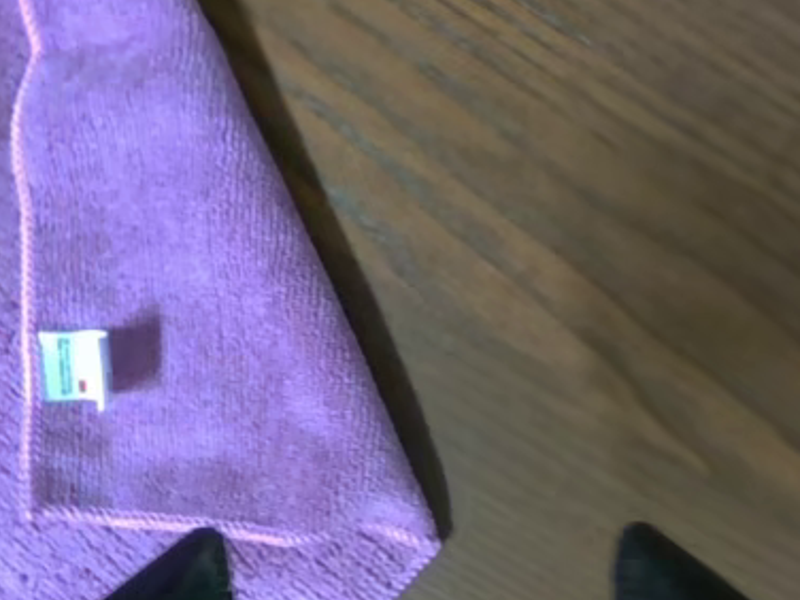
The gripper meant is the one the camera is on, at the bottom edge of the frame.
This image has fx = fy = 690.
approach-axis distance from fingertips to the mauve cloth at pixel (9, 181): 14 cm
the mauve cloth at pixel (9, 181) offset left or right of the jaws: left 13 cm
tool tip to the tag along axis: 12 cm
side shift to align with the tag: left 10 cm
